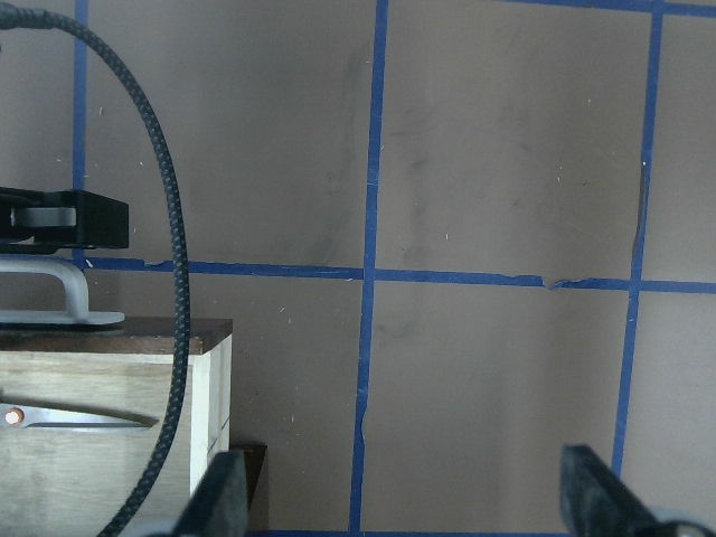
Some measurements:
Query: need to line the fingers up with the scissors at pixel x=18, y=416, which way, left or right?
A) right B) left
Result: B) left
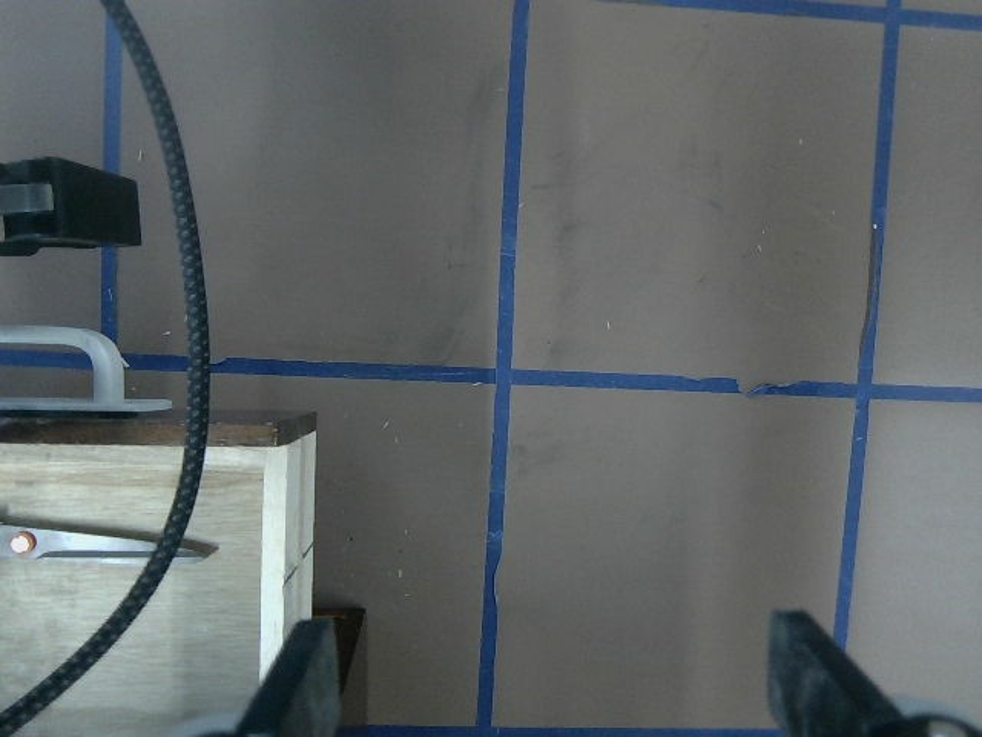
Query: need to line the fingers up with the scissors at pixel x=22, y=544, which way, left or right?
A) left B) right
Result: A) left
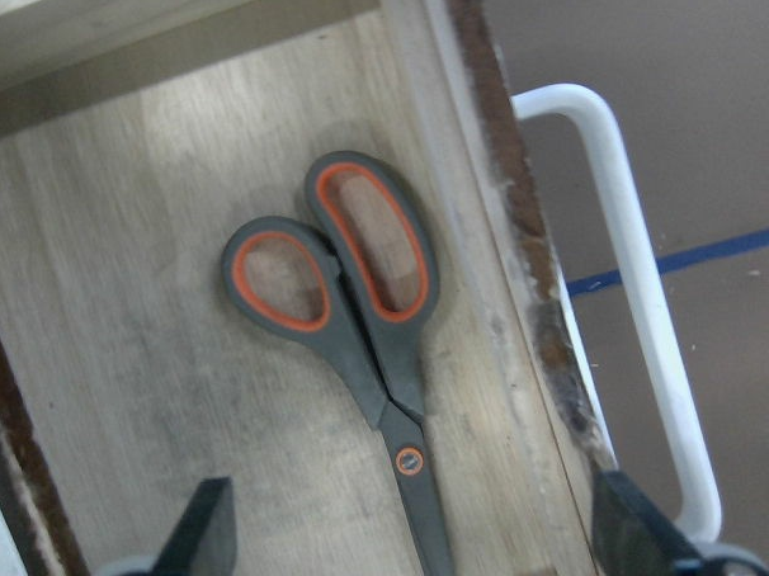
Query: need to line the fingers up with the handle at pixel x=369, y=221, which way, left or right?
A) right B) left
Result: B) left
